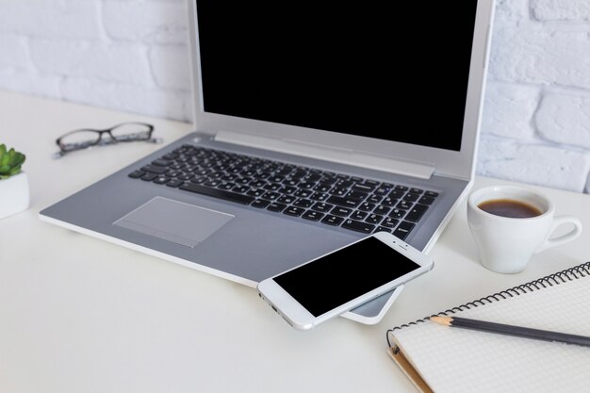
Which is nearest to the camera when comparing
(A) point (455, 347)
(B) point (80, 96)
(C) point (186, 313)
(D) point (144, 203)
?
(A) point (455, 347)

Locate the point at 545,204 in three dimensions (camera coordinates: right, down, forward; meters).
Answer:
(0.25, 0.01, 0.54)

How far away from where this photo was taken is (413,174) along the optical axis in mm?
708

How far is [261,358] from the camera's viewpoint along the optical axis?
1.50 ft

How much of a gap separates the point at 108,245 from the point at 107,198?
0.09 meters

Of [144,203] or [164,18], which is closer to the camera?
[144,203]

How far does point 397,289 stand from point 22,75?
1.09 m

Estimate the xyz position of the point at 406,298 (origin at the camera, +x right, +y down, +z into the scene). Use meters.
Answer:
(0.11, 0.10, 0.52)

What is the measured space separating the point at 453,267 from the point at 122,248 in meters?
0.37

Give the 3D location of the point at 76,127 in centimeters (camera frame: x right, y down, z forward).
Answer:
(-42, -13, 104)

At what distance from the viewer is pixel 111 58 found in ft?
3.53

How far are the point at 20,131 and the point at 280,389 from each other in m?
0.81

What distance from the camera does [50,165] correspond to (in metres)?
0.85

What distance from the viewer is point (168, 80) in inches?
40.2

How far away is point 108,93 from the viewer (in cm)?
112

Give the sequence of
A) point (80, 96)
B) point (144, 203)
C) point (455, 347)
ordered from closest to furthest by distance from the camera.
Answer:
point (455, 347)
point (144, 203)
point (80, 96)

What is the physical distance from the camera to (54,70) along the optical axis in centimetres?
117

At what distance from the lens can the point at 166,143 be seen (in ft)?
3.07

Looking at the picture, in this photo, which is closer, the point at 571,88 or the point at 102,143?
the point at 571,88

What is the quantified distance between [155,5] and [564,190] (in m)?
0.74

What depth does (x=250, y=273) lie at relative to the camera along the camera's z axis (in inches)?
20.9

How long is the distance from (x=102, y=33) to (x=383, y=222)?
2.48 ft

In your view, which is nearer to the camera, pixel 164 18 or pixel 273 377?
pixel 273 377
